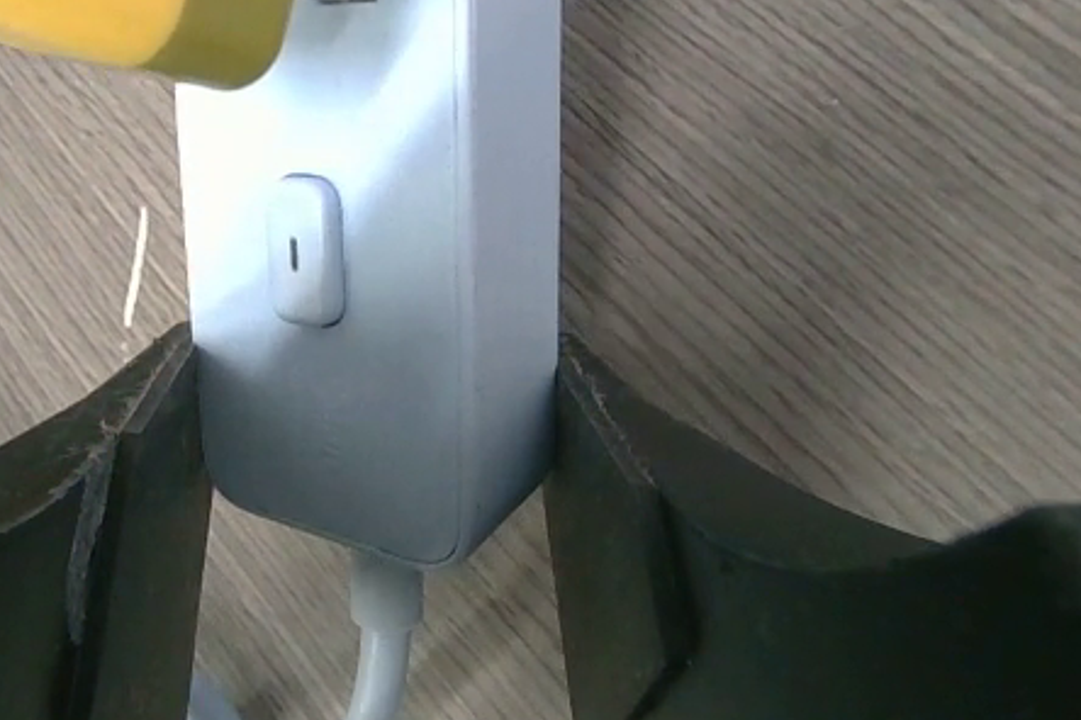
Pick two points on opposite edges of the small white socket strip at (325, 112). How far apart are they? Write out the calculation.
True size ≈ 4.8 cm
Edge pixels: (178, 112), (558, 114)
Size in pixels = √((558 - 178)² + (114 - 112)²) = 380 px
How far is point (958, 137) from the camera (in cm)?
13.0
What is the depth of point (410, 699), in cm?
15.9
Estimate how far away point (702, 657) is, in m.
0.07
